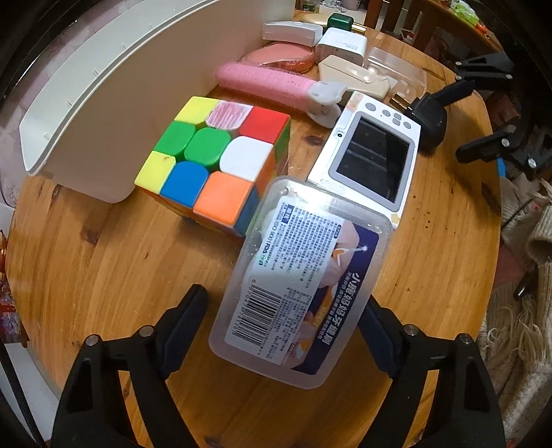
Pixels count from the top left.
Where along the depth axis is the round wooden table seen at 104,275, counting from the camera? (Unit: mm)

125 mm.

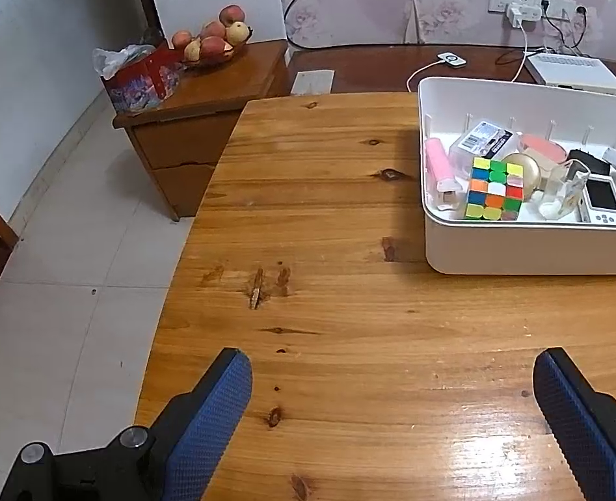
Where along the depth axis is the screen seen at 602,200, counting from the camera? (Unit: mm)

352 mm.

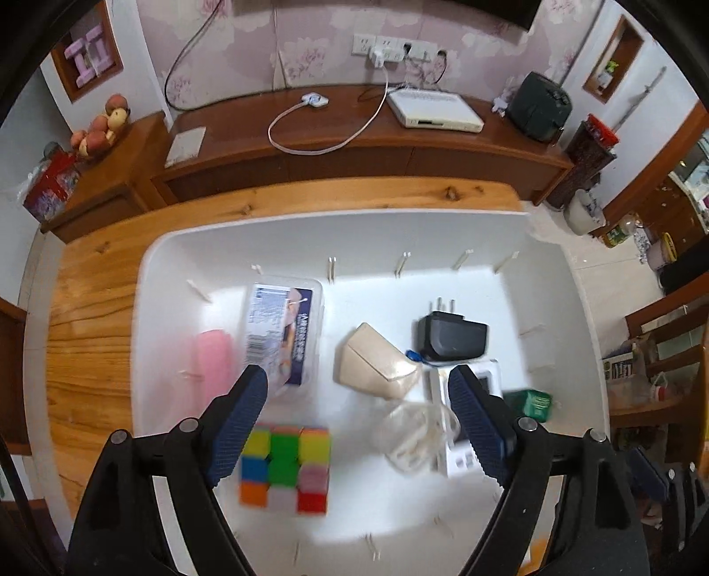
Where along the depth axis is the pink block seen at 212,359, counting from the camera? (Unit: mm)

179 mm.

